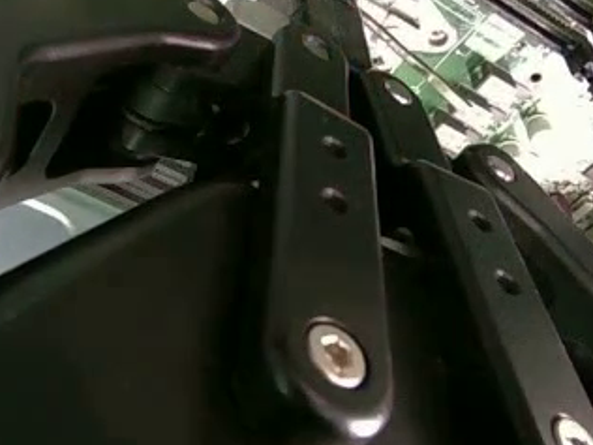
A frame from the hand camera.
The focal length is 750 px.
### Given 20in, is point (470,59) nearer the camera than that?
yes

### When you look at this photo, can you tell me which of the two, point (434,70) or point (111,293), is positioned farther away from the camera that took it?
My answer is point (434,70).

### How far is point (280,6) from where the picture was taken (inches)?
About 6.0in.

